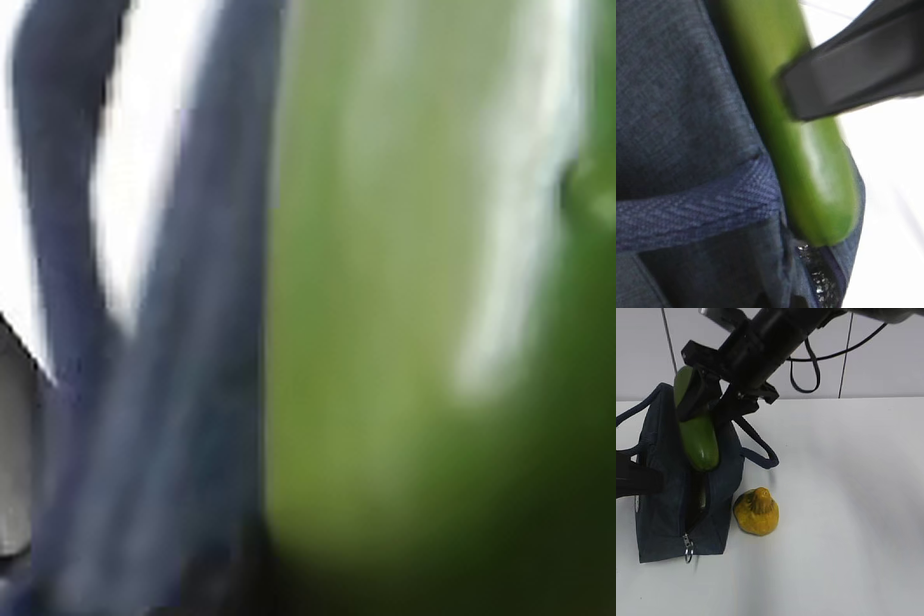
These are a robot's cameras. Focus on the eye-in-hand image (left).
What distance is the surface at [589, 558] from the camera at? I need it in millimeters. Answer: Somewhere near 97 millimeters.
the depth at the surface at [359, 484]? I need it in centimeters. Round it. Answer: 10 centimeters from the camera.
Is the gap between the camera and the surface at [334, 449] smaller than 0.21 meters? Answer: Yes
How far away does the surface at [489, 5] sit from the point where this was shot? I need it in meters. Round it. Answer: I'd say 0.09 meters.
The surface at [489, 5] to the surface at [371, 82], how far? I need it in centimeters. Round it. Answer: My estimate is 1 centimeter.
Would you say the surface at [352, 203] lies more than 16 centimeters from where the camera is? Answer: No
